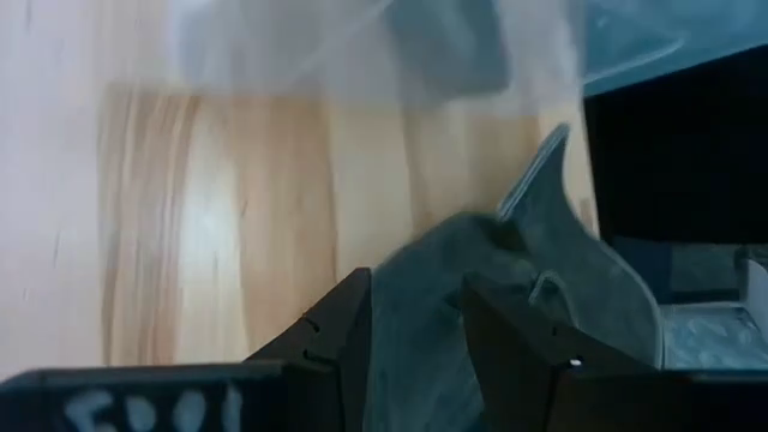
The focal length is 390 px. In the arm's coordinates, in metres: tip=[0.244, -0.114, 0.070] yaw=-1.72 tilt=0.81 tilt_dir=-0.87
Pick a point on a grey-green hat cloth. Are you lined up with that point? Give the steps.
Grey-green hat cloth: at (564, 276)
Where the gripper would land, going straight down: (333, 293)
Error right in the image ≈ 0.160 m
Error up in the image ≈ 0.014 m
Image right, in the arm's axes = (cos(yaw), sin(yaw)) = (cos(-1.72), sin(-1.72)) = (-0.149, -0.989)
Image up, in the arm's axes = (-sin(yaw), cos(yaw)) = (0.989, -0.149)
Move = error right × image right + error up × image up = 0.160 × (-0.149, -0.989) + 0.014 × (0.989, -0.149) = (-0.010, -0.160) m
Target = tip + move = (0.244, -0.114) + (-0.010, -0.160) = (0.234, -0.274) m
Distance to move = √((-0.010)² + (-0.160)²) = 0.160 m
Lined up (within 0.02 m)? 0.160 ≥ 0.02, so no
